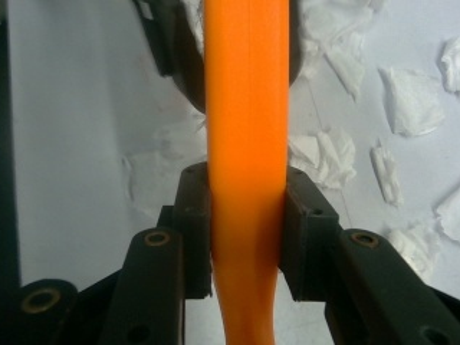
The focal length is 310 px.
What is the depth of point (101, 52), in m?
0.216
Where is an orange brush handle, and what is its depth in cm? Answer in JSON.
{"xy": [246, 23], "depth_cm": 7.7}
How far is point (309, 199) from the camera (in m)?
0.083
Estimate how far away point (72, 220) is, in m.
0.187
